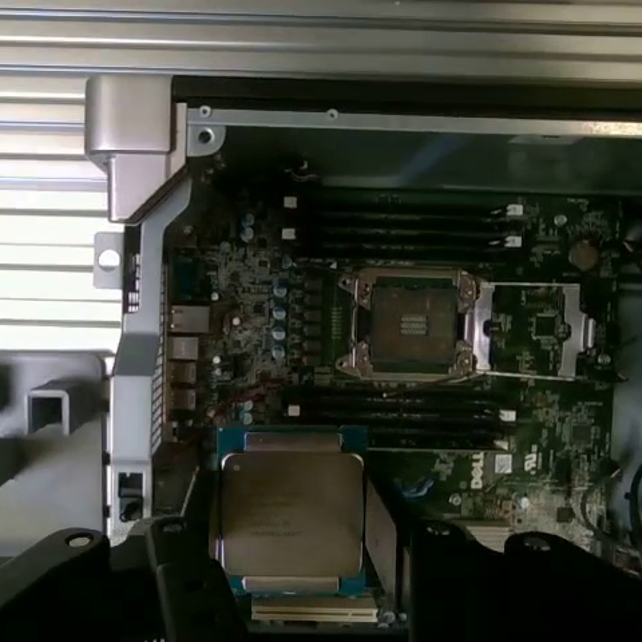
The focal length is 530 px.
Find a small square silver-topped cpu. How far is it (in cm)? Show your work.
Location: (292, 504)
Edge pixels: (292, 452), (292, 577)
Size in the image = 577 − 452 = 125 px
Physical size ≈ 3.8 cm
Distance from the camera = focal length × physical size ÷ size in the image = 530 × 3.8 ÷ 125 = 16.1 cm
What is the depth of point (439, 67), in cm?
37.2
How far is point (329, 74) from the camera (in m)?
0.374
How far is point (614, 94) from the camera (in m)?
0.204
